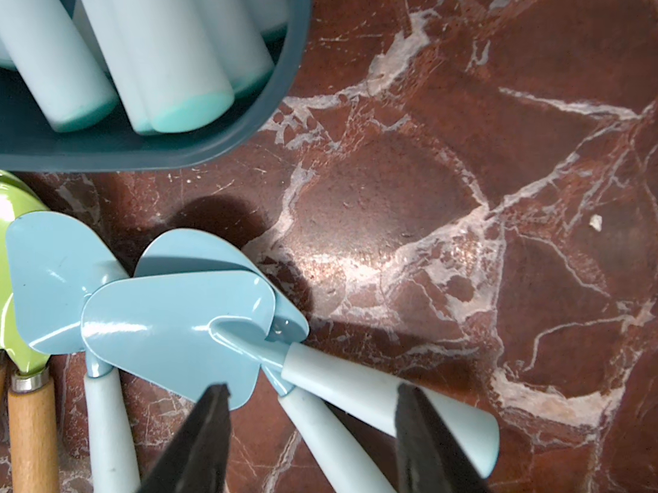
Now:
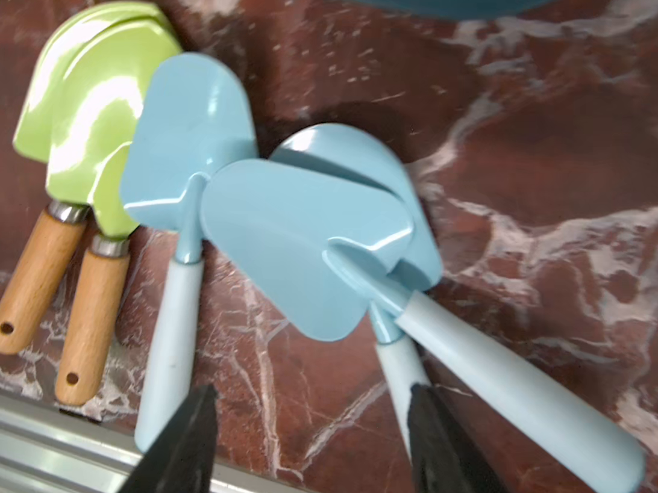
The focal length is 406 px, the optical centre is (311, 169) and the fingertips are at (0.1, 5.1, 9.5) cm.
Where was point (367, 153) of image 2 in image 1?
[213, 244]
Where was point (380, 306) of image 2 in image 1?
[267, 365]
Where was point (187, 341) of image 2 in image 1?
[121, 443]
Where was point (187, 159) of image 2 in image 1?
[66, 291]
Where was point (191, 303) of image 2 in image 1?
[115, 408]
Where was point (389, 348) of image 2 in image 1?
[288, 397]
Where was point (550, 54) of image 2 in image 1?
[337, 120]
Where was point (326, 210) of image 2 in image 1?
[198, 299]
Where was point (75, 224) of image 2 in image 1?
out of view
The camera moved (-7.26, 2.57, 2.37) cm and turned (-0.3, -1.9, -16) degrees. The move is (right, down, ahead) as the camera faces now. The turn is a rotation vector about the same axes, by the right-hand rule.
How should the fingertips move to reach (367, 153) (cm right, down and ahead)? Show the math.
In image 1: (213, 244)
Lens distortion: small
With the camera's turn undone = (213, 244) rotated by (0.3, 1.9, 16) degrees = (211, 213)
Parallax in x = 211 - 367 = -156 px
Pixels from centre = 211 - 311 = -100 px
Depth = (focal length * move right - pixels from centre * move ahead) / parallax = (406 * (-7.26) - (-100) * 2.37) / (-156) = (-2947.56 - (-237)) / (-156) = -2710.56 / (-156) = 17.4 cm
Right of the camera = (x - centre x) * depth / focal length = (367 - 311) * 17.4 / 406 = 2.4 cm
Down from the camera = (y - centre y) * depth / focal length = (153 - 169) * 17.4 / 406 = -0.7 cm
From the fingertips = (right, down, depth) - fingertips = (2.4, -0.7, 17.4) - (0.1, 5.1, 9.5) = (2.3, -5.8, 7.9) cm
Between the fingers? no
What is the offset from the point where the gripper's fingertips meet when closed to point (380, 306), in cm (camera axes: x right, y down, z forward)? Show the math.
In image 1: (267, 365)
Lens distortion: small
With the camera's turn undone = (267, 365) rotated by (0.3, 1.9, 16) degrees = (229, 344)
Parallax in x = 229 - 380 = -151 px
Pixels from centre = 229 - 311 = -82 px
Depth = (focal length * move right - pixels from centre * move ahead) / parallax = (406 * (-7.26) - (-82) * 2.37) / (-151) = (-2947.56 - (-194.34)) / (-151) = -2753.22 / (-151) = 18.2 cm
Right of the camera: about 3.1 cm
Down from the camera: about 5.8 cm
From the fingertips = (right, down, depth) - fingertips = (3.1, 5.8, 18.2) - (0.1, 5.1, 9.5) = (3.0, 0.7, 8.7) cm
Between the fingers? no
